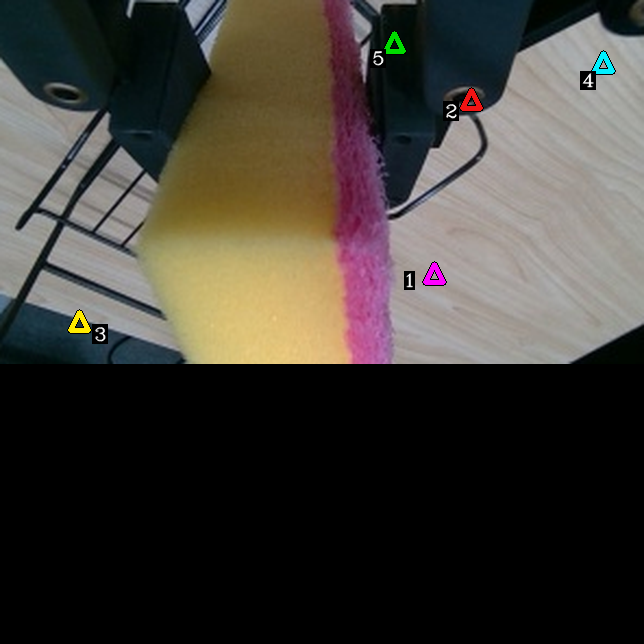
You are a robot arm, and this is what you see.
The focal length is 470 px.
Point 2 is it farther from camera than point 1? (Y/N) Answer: N
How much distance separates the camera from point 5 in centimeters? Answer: 7.9
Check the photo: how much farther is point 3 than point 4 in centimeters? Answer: 118.5
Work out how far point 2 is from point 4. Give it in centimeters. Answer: 23.5
